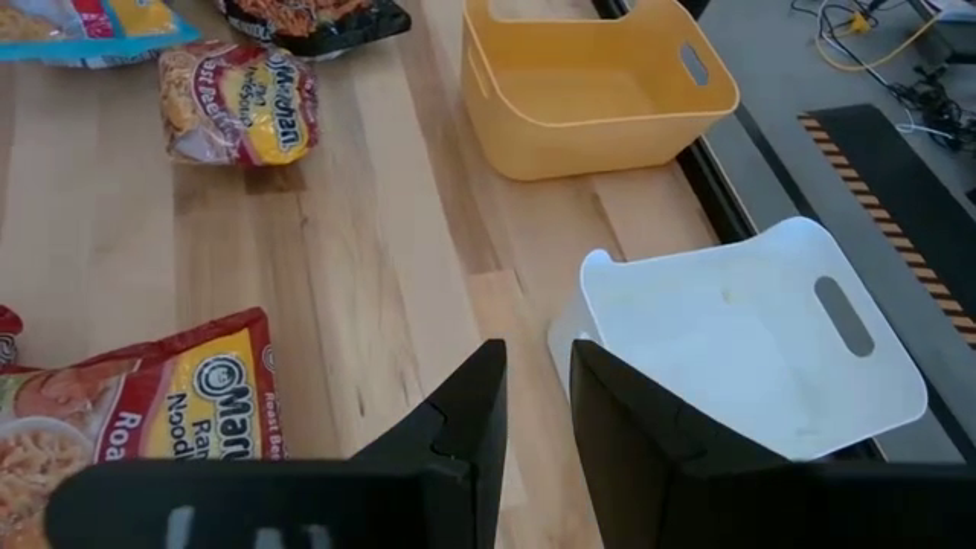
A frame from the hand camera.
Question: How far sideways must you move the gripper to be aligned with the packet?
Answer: Left by 17.2 cm.

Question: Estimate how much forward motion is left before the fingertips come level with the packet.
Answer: About 23.8 cm.

